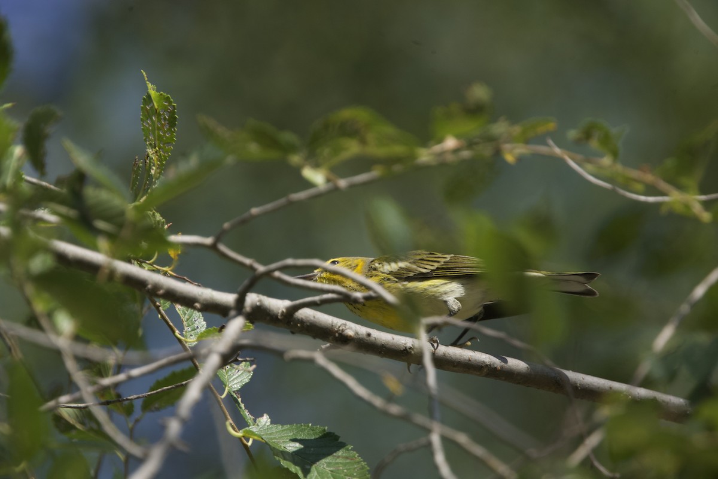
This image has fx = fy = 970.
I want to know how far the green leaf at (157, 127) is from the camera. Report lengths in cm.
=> 39.9 cm
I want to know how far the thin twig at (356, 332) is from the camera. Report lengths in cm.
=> 42.4 cm
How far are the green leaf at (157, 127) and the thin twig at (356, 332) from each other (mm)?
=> 122 mm
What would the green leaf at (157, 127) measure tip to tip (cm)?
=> 4.5 cm
